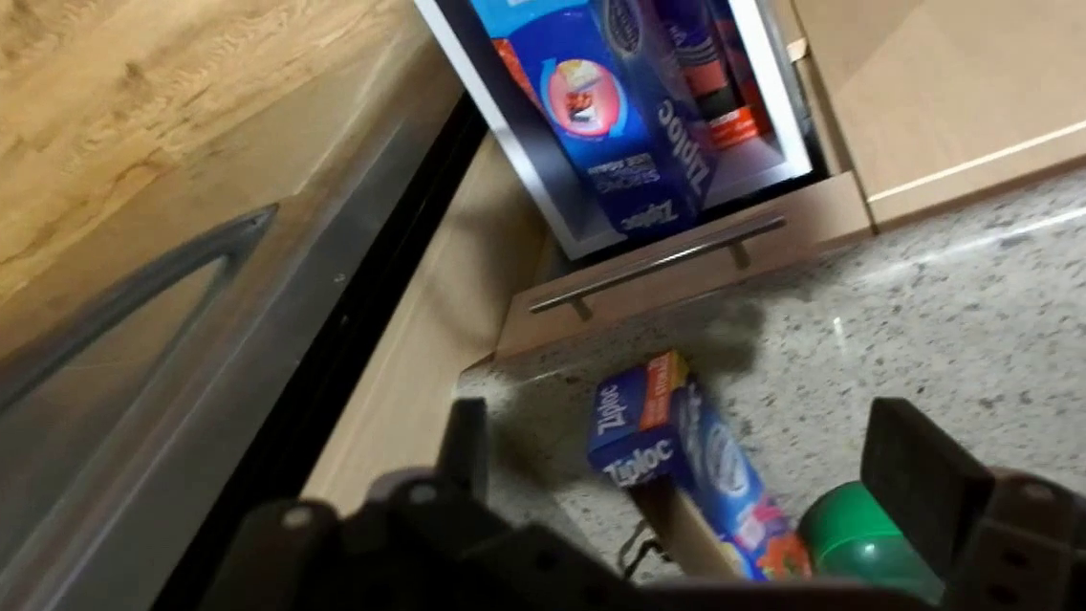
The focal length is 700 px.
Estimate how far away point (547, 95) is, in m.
0.57
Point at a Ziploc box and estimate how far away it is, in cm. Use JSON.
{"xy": [585, 49], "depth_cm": 52.9}
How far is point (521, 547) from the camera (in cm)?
9.4
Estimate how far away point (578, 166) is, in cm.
62.0
